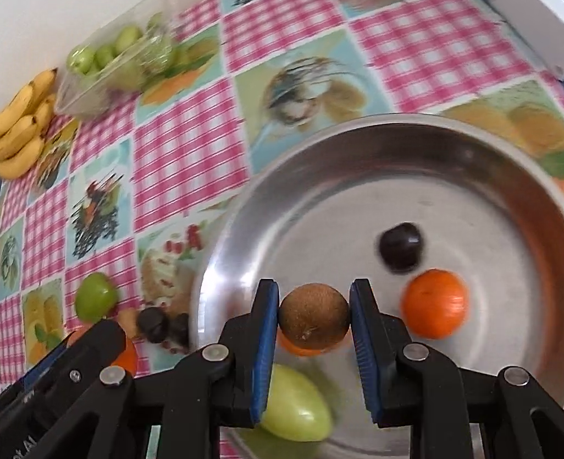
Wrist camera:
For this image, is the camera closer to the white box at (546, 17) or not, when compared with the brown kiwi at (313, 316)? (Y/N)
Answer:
N.
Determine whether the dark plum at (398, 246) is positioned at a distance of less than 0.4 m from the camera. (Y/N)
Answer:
Y.
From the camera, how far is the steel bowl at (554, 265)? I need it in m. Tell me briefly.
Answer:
0.143 m.
